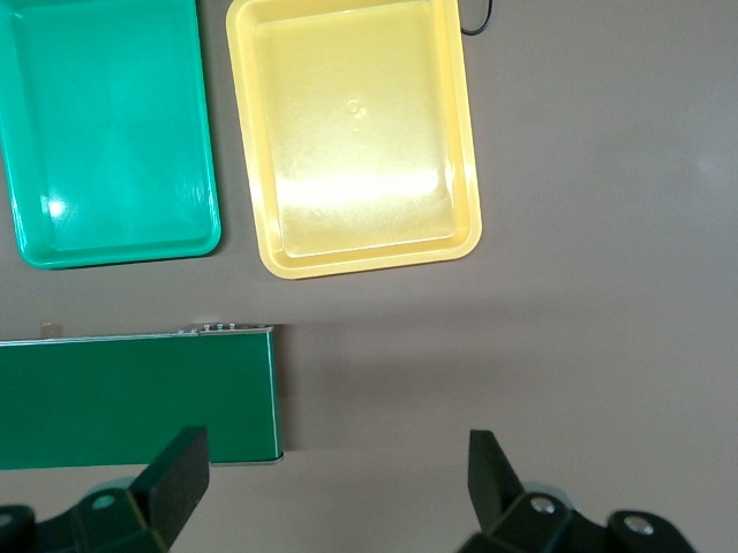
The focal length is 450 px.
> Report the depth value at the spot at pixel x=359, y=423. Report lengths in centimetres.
57.2 cm.
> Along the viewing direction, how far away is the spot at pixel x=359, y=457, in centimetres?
57.7 cm.
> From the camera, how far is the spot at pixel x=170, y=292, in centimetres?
56.5 cm.
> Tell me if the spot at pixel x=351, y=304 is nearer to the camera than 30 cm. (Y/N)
N.
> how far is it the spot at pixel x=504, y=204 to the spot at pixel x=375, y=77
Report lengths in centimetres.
21.8 cm.
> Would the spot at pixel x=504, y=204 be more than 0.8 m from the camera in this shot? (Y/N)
N.
